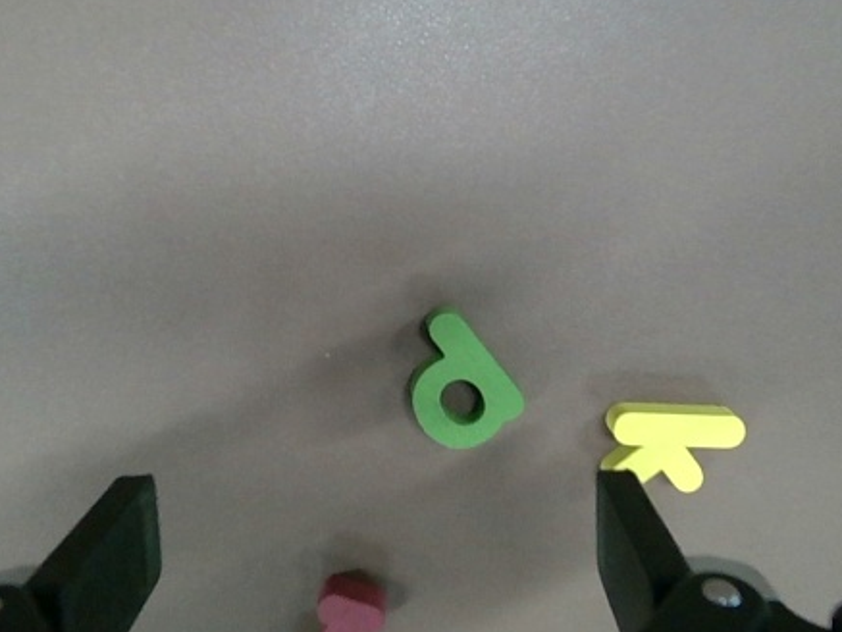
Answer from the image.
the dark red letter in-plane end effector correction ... Left: 1.0 cm, down: 4.2 cm
